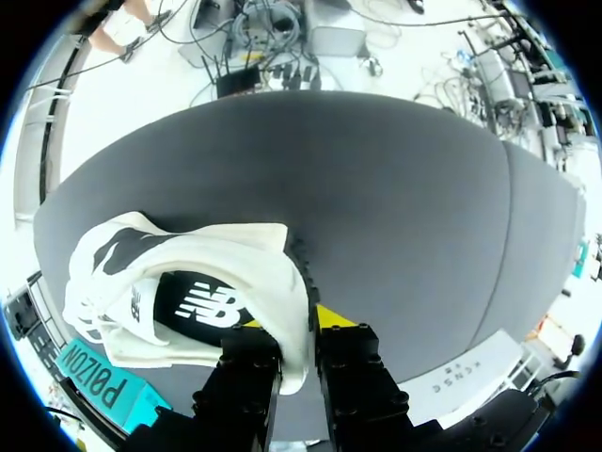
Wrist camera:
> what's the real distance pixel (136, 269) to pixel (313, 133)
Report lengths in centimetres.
Around 16.3 cm, point to point.
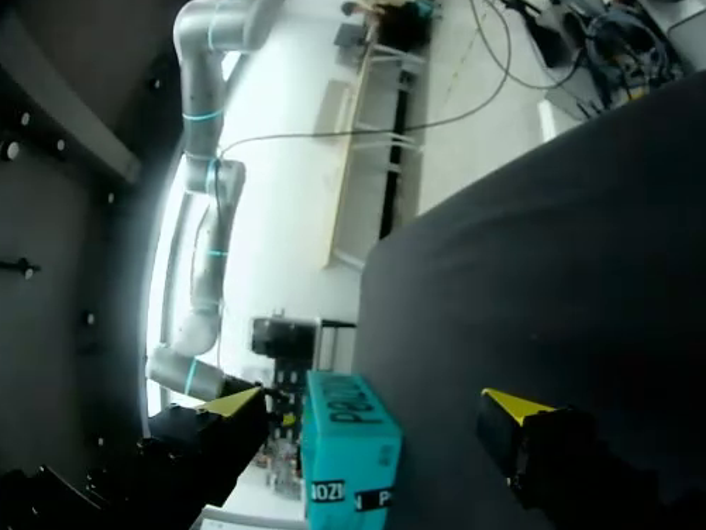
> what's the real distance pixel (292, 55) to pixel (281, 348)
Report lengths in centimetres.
Around 384.4 cm, point to point.
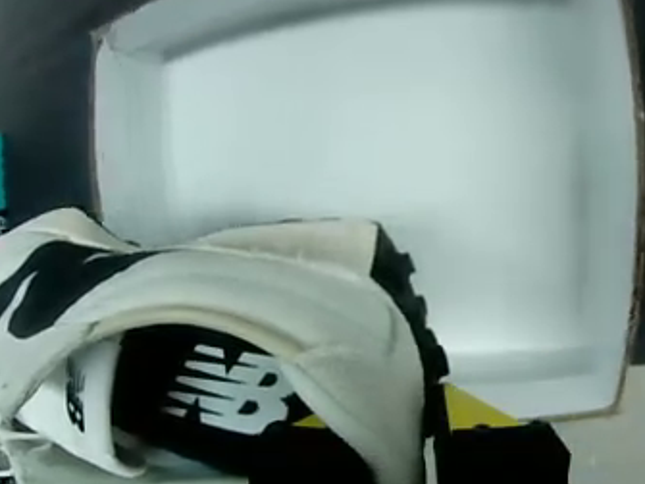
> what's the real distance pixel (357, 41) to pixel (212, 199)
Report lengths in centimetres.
Around 18.8 cm, point to point.
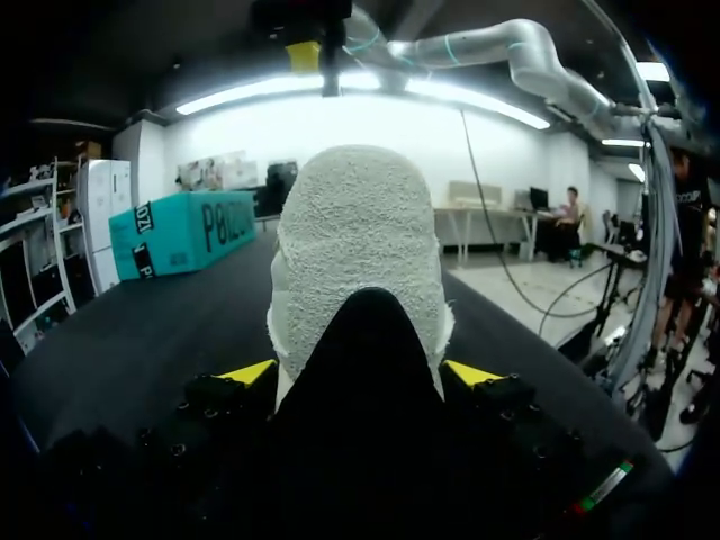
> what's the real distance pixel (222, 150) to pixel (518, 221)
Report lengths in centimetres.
Around 472.3 cm, point to point.
